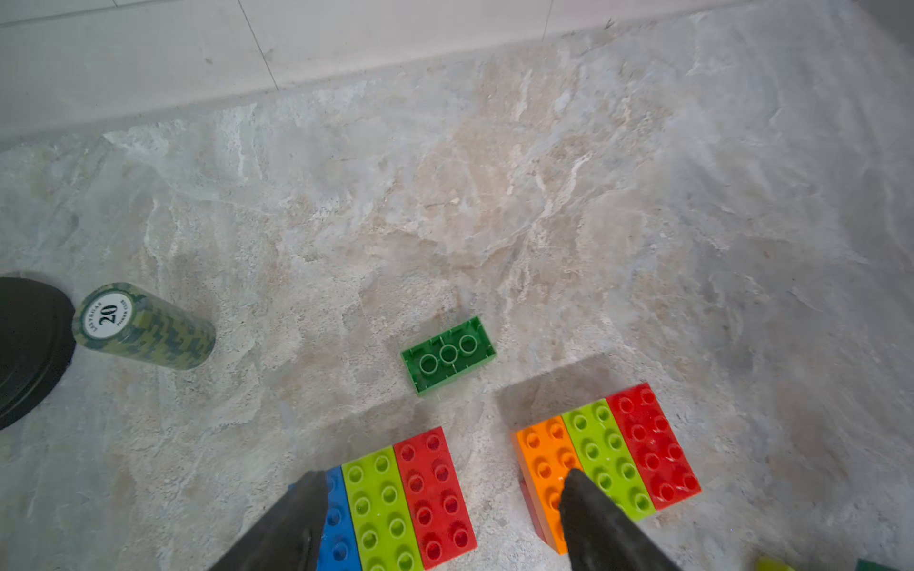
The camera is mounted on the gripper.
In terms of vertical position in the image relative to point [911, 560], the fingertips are further up.
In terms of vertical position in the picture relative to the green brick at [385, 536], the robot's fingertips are further up.
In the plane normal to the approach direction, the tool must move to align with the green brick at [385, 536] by 0.032 metres left and 0.098 metres down.
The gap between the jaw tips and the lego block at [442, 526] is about 0.106 metres.
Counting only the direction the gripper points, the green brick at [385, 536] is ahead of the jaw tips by 0.038 metres.
